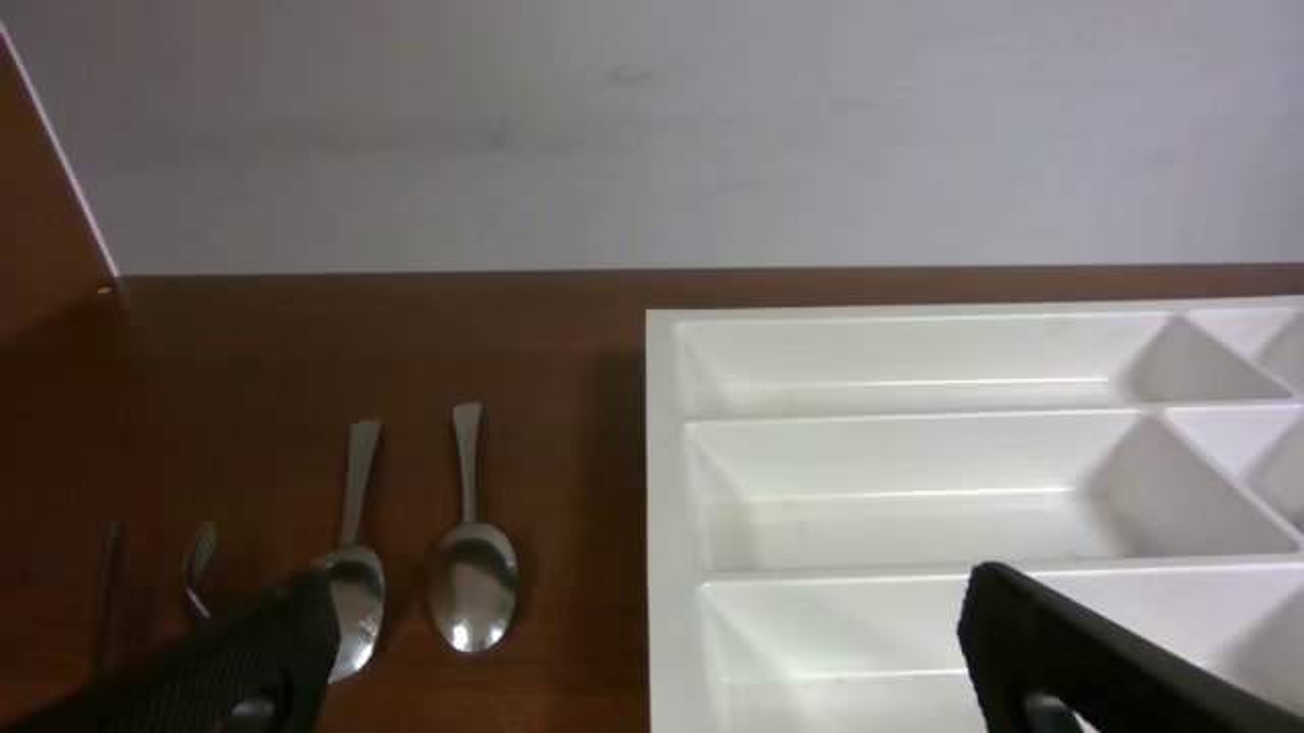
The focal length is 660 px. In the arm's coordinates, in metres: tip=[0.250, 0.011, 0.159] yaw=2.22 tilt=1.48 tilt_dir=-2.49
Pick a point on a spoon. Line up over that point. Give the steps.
Spoon: pixel (473, 587)
Going straight down, the gripper lands: below the picture
Offset right in the picture ≈ -0.084 m
Offset up in the picture ≈ 0.135 m
Picture right, in the arm's axes = (cos(yaw), sin(yaw)) = (cos(2.22), sin(2.22)) = (-0.605, 0.797)
Picture up, in the arm's axes = (-sin(yaw), cos(yaw)) = (-0.797, -0.605)
Move = offset right × picture right + offset up × picture up = -0.084 × (-0.605, 0.797) + 0.135 × (-0.797, -0.605) = (-0.057, -0.149) m
New position = tip + move = (0.250, 0.011) + (-0.057, -0.149) = (0.193, -0.138) m
Length of the move = √((-0.057)² + (-0.149)²) = 0.160 m
Lined up already (within 0.02 m)? 0.160 ≥ 0.02, so no
